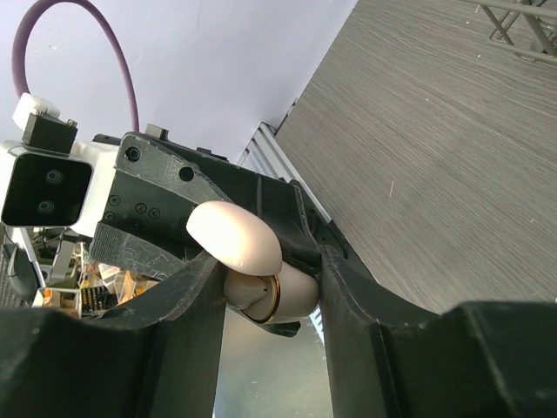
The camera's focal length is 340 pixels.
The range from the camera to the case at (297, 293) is 124 millimetres.
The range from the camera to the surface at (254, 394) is 588 millimetres.
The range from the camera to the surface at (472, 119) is 390 millimetres.
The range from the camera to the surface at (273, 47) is 669 millimetres.
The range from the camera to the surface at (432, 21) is 461 millimetres.
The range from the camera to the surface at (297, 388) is 516 millimetres.
